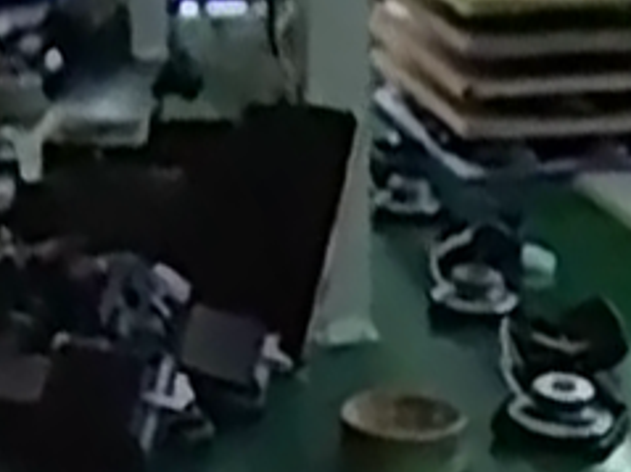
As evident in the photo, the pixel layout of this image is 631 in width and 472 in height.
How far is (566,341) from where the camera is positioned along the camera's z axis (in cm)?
115.5

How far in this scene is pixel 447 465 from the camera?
102.0 centimetres

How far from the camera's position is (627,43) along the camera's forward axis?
161.2 centimetres

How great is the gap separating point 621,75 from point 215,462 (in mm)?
730

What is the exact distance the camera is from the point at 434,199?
1557mm

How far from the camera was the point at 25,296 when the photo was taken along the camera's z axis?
3.696 ft

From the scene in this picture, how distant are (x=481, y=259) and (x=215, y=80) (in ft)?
0.718

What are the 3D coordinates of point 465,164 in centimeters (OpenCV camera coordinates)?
(12.9, -6.1, 167.3)

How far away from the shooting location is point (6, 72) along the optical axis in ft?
6.482

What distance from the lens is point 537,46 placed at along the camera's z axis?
162.2 centimetres

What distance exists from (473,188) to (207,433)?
26.21 inches

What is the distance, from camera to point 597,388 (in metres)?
1.104

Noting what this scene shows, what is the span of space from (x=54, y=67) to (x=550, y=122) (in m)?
0.616

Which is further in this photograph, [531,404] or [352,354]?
[352,354]

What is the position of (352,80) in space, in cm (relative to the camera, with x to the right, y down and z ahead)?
(2.4, -10.2, 126.3)

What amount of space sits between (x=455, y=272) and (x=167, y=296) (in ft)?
0.795

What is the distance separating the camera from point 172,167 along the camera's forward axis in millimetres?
1254

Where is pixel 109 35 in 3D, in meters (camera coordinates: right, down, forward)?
(-0.226, -0.220, 2.117)

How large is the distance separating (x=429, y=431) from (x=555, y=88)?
2.146 feet
